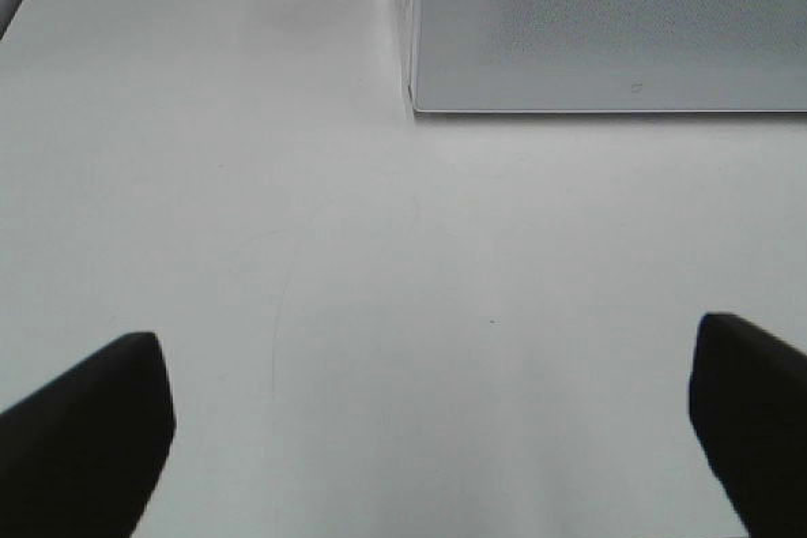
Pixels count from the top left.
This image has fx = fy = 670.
How far past the fingertips, in the pointing direction, is the microwave oven?
1) 15.5 inches
2) 8.1 inches
Answer: 1
The microwave oven is on the left or the right of the end effector?
1) left
2) right
Answer: 2
